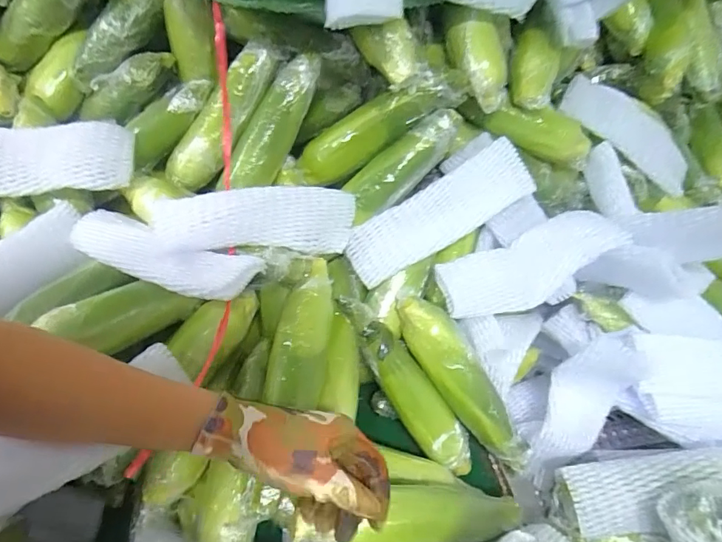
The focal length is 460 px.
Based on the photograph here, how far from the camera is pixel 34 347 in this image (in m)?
0.298

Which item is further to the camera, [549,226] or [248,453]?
[549,226]

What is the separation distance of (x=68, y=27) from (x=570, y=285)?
2.119ft

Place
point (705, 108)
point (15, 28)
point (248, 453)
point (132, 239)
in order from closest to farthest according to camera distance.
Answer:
point (248, 453) → point (132, 239) → point (15, 28) → point (705, 108)

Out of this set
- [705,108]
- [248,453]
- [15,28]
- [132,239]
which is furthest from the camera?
[705,108]

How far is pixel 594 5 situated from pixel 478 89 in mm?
182

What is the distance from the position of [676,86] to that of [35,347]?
35.34 inches

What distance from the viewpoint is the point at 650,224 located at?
51.4cm

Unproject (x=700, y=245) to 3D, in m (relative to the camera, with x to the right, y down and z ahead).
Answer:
(0.333, -0.025, 0.494)

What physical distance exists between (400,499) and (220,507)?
157 millimetres

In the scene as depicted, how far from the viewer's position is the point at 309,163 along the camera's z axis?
0.550 meters

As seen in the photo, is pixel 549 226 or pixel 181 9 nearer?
pixel 181 9

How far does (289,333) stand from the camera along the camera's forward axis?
1.454ft

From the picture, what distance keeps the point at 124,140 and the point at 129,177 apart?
0.132 ft

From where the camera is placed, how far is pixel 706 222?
0.472 meters

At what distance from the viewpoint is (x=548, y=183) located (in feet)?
2.012

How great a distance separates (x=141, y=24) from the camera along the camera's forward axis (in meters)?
0.504

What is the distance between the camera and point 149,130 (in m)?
0.522

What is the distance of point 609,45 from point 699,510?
2.253ft

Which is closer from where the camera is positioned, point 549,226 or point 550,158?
point 549,226

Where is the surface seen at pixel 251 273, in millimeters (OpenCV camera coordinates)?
(-101, 2, 414)

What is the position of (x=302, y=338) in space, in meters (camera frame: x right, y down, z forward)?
(-0.057, 0.064, 0.437)

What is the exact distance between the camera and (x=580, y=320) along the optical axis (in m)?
0.602
